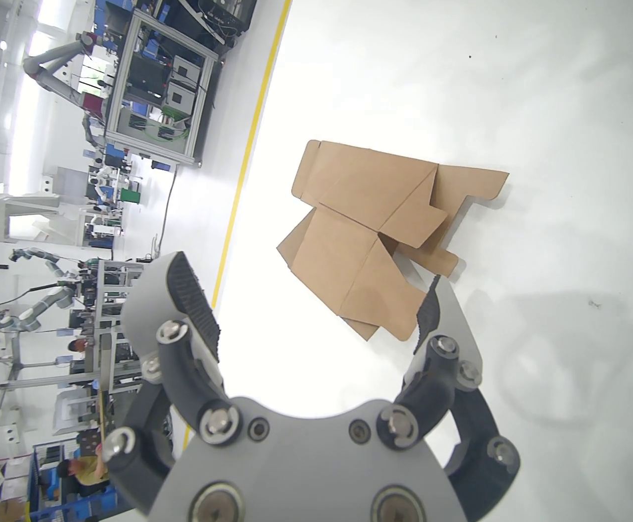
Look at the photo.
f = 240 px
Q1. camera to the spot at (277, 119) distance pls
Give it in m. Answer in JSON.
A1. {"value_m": 0.389}

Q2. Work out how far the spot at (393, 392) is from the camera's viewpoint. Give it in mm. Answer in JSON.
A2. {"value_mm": 209}

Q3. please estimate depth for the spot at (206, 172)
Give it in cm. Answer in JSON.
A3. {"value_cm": 251.1}

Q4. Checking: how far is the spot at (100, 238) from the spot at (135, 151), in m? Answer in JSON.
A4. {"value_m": 4.899}

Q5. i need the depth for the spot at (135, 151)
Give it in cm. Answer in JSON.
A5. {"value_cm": 242.0}

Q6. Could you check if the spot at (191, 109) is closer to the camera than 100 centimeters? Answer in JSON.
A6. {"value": false}

